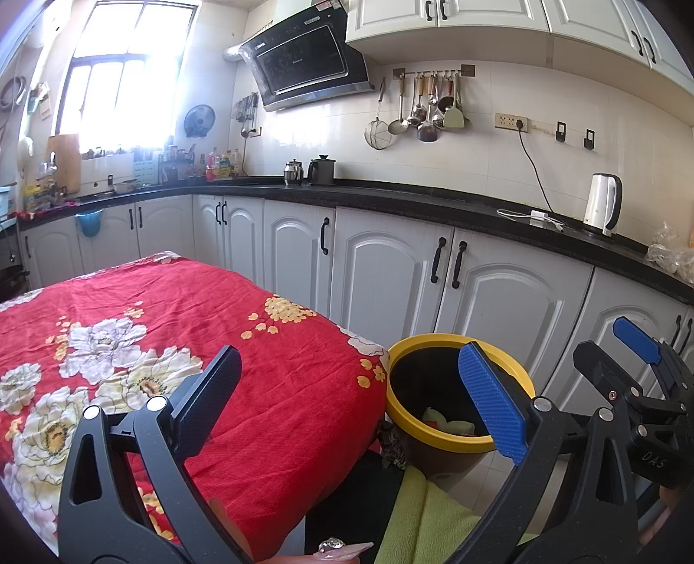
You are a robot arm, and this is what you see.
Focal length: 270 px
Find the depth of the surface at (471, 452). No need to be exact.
approx. 25 centimeters
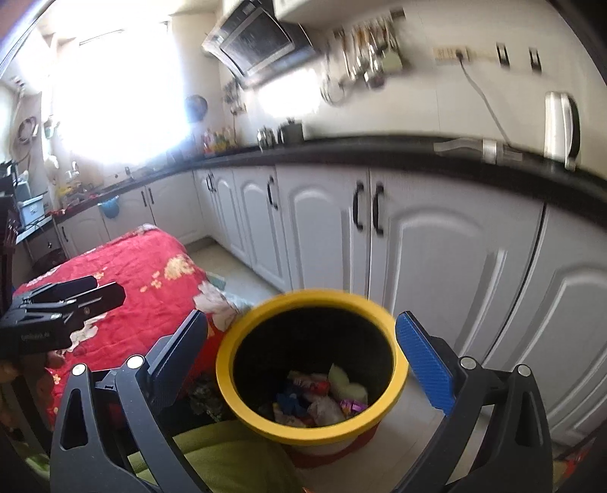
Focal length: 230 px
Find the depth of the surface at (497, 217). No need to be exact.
approx. 30 centimeters
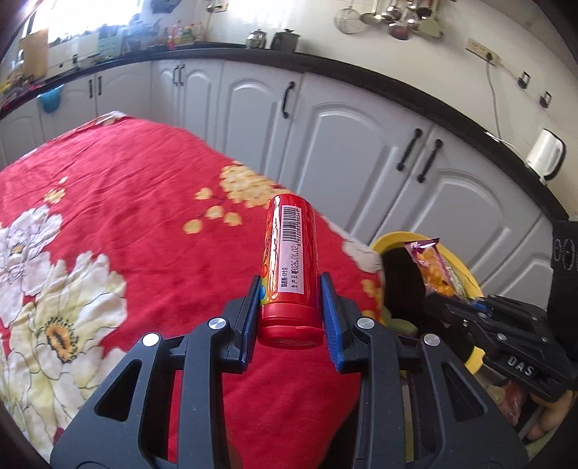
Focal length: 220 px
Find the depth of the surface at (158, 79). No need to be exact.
approx. 100 centimeters
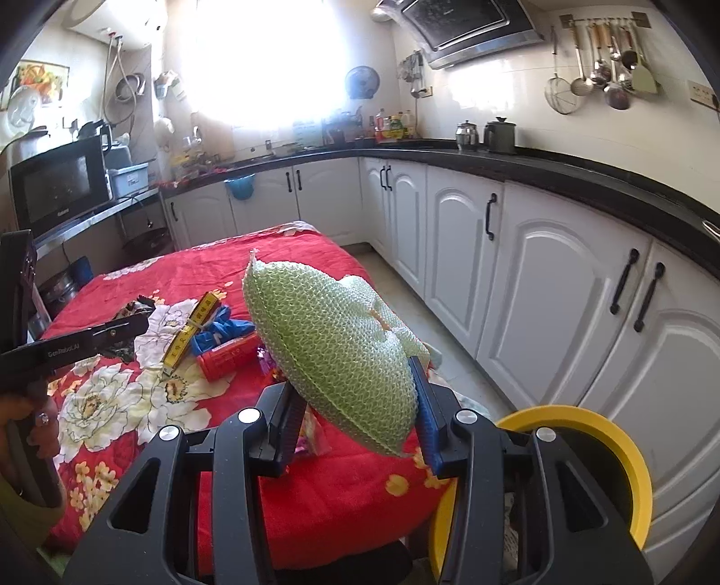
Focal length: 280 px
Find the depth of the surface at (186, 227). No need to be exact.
approx. 146 centimeters
